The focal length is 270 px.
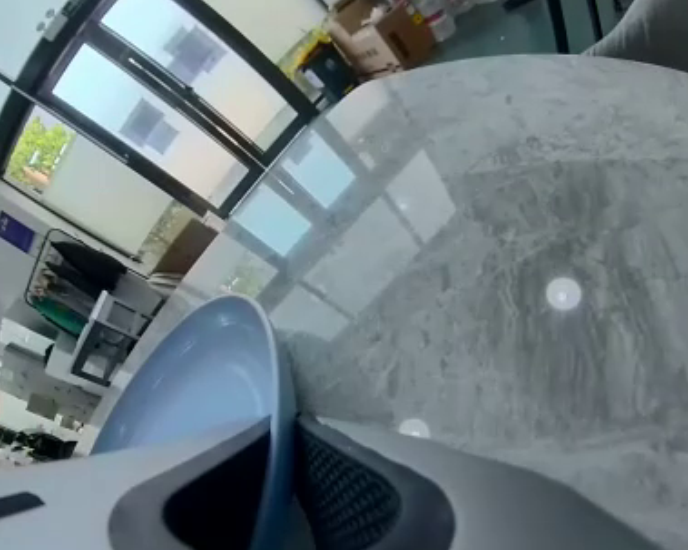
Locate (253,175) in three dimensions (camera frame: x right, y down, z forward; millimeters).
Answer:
(-943, -1080, 2727)

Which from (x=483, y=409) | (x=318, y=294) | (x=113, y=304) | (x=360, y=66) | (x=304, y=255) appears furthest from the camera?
(x=360, y=66)

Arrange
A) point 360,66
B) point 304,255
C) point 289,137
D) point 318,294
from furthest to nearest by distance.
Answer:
point 289,137 → point 360,66 → point 304,255 → point 318,294

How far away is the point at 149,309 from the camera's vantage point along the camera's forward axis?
2.162 meters

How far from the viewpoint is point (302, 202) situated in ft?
0.835

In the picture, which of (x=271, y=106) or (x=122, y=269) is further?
(x=271, y=106)

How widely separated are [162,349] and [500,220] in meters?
0.213

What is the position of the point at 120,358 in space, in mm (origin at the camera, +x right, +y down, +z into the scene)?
(-1944, 748, 1870)

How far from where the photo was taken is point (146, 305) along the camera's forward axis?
7.039ft

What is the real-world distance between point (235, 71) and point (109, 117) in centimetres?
129.9

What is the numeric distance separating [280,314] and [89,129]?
122.92 inches

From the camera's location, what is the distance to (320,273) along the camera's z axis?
18.3 cm

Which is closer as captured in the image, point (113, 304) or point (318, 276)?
point (318, 276)

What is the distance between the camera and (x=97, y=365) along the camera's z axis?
1.780 m

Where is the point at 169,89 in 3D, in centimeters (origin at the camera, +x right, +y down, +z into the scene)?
(-156.1, -178.4, 197.0)

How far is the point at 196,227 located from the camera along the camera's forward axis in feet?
7.371

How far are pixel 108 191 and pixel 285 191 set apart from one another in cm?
301.3

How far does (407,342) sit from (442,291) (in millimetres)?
27

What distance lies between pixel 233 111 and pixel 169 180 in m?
0.954

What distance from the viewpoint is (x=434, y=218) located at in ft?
0.481

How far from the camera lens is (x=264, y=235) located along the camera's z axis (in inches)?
10.70

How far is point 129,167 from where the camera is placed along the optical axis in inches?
82.71

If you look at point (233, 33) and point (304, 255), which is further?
point (233, 33)
